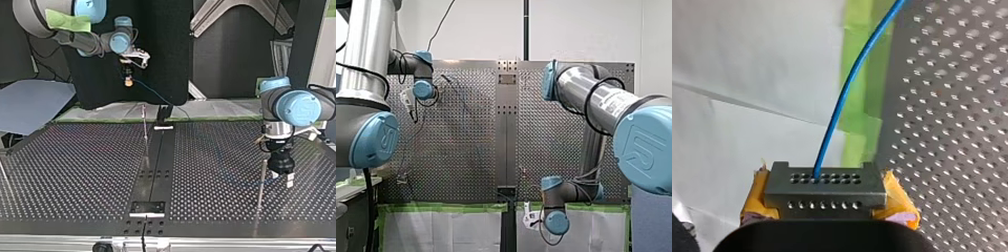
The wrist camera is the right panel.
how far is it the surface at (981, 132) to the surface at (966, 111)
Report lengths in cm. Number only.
2.8
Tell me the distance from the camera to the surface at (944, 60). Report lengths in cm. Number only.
33.7
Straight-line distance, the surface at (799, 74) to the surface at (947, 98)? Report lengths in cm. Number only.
16.5
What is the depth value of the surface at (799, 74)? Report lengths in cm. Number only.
39.2
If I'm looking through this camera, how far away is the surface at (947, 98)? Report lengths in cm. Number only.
35.1
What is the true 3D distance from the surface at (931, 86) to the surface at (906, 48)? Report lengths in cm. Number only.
4.6
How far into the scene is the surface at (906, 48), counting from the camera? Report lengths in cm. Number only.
34.3
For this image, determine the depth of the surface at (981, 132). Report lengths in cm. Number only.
35.5
